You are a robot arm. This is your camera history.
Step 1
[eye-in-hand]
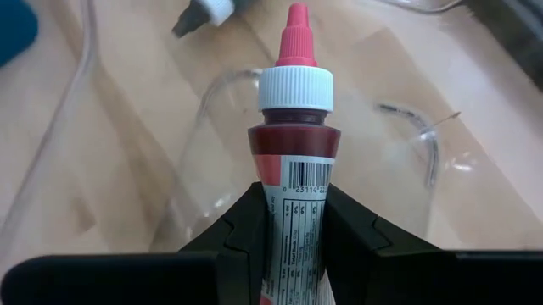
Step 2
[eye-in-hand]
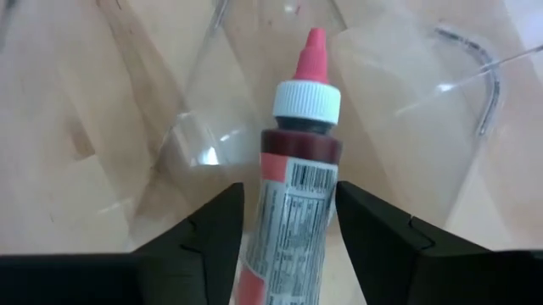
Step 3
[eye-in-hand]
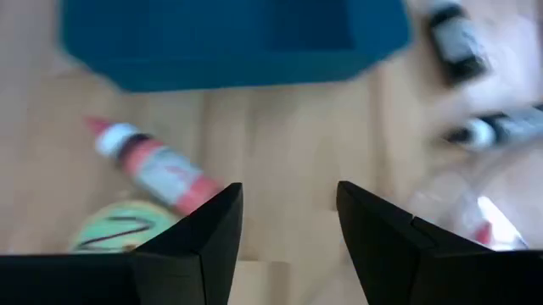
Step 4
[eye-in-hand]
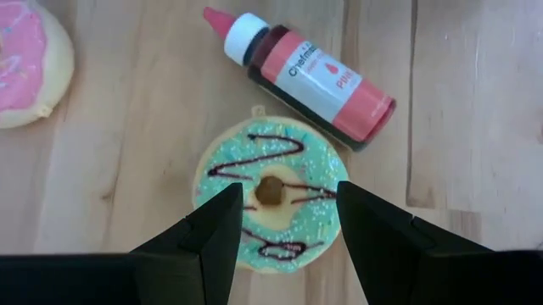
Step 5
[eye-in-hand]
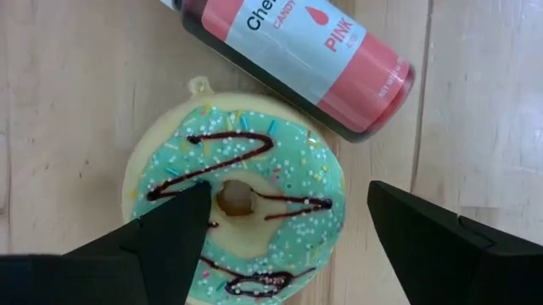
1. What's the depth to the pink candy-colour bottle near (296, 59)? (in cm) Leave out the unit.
8.3
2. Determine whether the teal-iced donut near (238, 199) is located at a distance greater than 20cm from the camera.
no
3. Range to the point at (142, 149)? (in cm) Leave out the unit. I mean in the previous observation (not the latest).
16.9
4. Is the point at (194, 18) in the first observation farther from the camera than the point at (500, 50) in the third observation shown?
no
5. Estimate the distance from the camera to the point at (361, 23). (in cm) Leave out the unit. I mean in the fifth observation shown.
11.5
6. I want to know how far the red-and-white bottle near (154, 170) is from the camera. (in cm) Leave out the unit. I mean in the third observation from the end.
19.6
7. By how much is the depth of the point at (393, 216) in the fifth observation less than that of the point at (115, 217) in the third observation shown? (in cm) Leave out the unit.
10.1
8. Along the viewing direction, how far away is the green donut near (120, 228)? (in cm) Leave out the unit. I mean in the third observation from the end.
18.9
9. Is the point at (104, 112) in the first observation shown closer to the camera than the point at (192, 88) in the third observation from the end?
yes
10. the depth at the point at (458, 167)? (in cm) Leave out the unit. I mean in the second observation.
13.7
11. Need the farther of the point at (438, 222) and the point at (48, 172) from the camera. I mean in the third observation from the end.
point at (438, 222)
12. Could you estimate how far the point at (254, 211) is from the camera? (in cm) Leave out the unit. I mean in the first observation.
7.8
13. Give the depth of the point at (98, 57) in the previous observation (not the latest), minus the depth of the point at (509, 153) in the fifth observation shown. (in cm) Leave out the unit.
5.4
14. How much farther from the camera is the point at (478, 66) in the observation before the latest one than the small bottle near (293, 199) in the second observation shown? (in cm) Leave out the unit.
7.1
